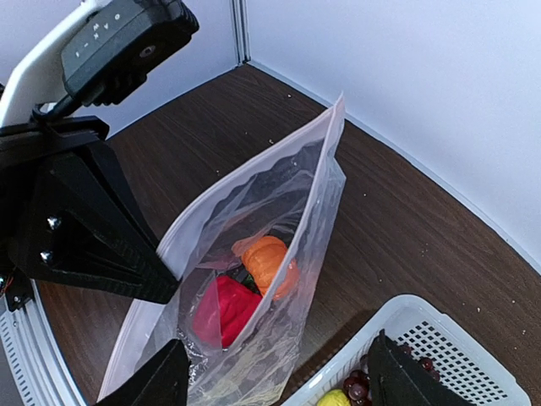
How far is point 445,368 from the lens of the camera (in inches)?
10.62

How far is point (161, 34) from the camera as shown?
84 mm

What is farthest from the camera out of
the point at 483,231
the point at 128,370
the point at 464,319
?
the point at 483,231

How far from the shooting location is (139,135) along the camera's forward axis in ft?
1.907

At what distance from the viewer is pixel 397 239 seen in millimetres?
432

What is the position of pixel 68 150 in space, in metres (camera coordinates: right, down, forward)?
(-0.090, -0.022, 0.102)

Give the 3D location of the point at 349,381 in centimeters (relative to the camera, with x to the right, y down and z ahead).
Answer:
(8.7, 21.0, 28.2)

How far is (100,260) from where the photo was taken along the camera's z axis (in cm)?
12.1

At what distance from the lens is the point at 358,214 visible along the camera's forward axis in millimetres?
460

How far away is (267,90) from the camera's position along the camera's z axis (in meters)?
0.655

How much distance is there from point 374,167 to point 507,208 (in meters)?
0.279

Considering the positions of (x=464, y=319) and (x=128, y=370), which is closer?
(x=128, y=370)

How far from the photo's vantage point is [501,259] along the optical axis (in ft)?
1.312

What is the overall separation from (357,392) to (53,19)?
76.9cm

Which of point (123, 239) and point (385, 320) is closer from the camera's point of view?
point (123, 239)

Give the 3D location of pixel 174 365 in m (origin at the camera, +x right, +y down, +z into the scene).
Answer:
(-0.033, 0.054, 0.079)

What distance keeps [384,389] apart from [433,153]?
1.732 feet

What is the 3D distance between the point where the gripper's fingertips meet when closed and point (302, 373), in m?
0.290

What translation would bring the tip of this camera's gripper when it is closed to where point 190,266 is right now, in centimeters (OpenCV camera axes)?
(-4.1, -2.4, 3.7)

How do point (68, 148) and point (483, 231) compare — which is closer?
point (68, 148)

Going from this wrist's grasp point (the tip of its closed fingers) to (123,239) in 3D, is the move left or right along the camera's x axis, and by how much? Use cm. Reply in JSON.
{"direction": "left", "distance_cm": 6.4}

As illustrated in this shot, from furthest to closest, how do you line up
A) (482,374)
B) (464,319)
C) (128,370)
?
(464,319) > (482,374) > (128,370)

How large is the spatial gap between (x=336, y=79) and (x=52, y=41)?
596 mm

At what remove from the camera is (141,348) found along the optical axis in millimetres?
127

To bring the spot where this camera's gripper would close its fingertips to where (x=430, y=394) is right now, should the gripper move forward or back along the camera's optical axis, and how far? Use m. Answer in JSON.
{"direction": "back", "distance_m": 0.040}

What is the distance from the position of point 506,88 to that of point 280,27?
514 millimetres

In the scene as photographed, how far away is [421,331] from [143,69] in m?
0.353
